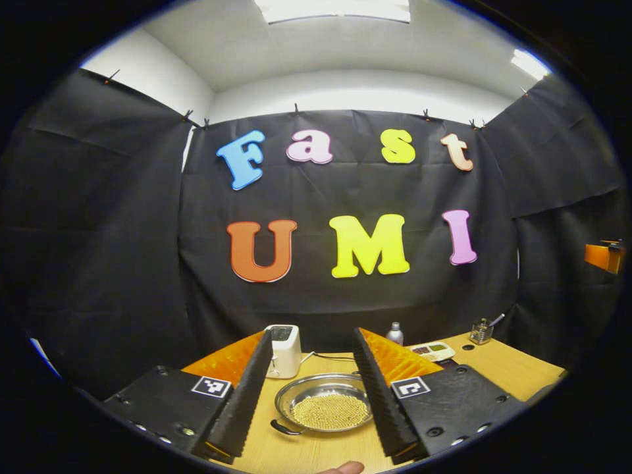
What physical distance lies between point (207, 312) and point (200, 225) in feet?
1.524

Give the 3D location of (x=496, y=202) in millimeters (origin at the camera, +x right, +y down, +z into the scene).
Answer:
(1005, -228, 842)

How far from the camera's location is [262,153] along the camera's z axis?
3.169 ft

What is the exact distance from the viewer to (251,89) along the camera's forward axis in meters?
1.175

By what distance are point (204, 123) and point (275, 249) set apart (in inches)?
42.51

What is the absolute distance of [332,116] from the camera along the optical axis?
3.289 ft

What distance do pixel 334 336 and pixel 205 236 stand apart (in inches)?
30.48

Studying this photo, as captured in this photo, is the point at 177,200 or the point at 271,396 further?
the point at 177,200

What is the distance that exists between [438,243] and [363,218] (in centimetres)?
38.4

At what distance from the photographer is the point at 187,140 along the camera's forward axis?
95.2 cm

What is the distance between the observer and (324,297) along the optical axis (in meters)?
0.855

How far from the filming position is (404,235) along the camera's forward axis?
0.906 m

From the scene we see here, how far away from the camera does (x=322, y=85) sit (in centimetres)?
108.0

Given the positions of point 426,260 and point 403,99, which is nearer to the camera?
point 426,260

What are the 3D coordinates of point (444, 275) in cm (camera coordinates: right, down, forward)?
(60.1, 20.2, 83.8)

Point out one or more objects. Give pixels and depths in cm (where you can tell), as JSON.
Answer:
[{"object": "small bottle", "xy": [394, 334], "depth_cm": 55.4}, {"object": "wooden table", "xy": [511, 368]}, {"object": "wire holder", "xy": [479, 330]}, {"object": "white toaster", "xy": [283, 349], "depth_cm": 50.5}, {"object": "shallow steel pot", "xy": [324, 408]}, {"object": "compartment dish", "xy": [433, 350], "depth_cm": 58.8}]

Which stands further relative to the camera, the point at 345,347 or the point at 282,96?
the point at 282,96

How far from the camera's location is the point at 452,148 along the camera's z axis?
3.069ft
